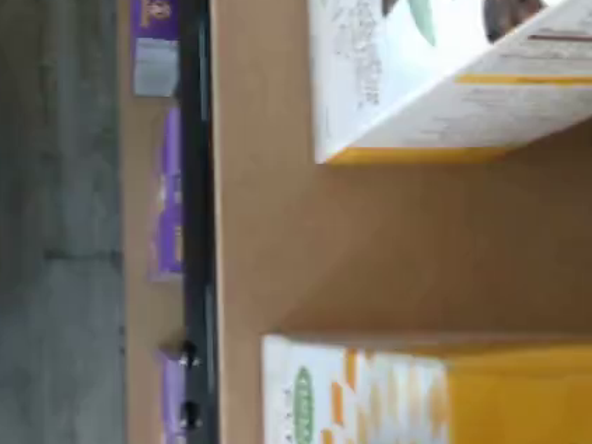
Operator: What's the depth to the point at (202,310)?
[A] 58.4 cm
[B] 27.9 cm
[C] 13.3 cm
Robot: B
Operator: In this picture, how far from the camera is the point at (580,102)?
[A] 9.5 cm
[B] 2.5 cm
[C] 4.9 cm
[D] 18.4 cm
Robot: D
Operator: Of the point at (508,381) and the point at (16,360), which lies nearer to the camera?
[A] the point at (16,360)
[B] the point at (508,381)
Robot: B
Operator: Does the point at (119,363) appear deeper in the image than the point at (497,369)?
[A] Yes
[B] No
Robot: A
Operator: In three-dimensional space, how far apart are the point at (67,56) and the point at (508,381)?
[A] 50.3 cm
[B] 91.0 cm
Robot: B
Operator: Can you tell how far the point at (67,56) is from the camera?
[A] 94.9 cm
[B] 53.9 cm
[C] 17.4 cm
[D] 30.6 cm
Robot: A
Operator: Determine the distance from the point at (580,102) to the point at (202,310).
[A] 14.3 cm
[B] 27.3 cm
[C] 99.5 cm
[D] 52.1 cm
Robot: A
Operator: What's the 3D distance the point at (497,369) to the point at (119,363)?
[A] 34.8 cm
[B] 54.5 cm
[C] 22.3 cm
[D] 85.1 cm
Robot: D
